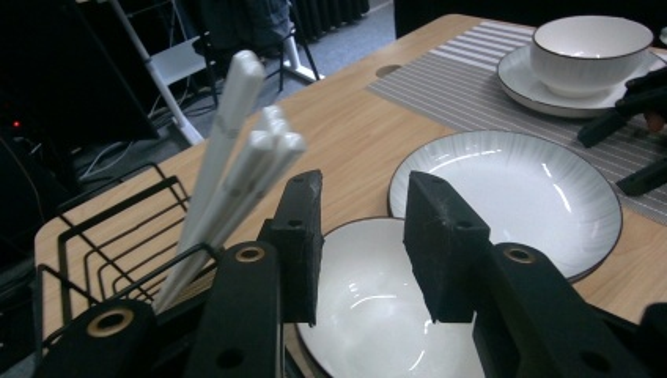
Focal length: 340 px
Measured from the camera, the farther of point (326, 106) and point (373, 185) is point (326, 106).
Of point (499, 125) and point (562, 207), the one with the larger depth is point (499, 125).
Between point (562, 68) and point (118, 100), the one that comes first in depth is point (562, 68).
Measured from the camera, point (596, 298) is 252 millimeters away.
